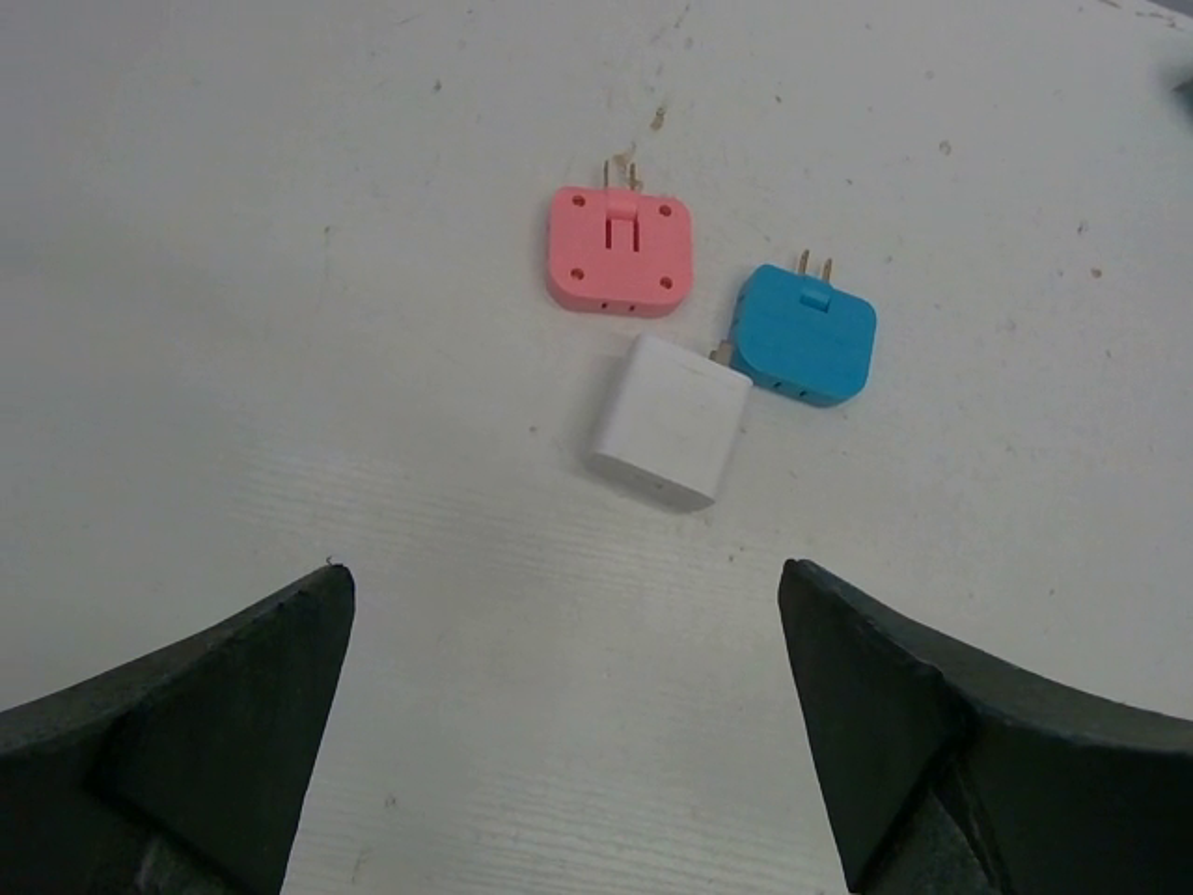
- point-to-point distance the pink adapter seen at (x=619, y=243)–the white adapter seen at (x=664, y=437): 3.7 inches
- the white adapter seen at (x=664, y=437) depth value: 11.4 inches
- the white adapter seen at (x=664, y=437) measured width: 2.1 inches
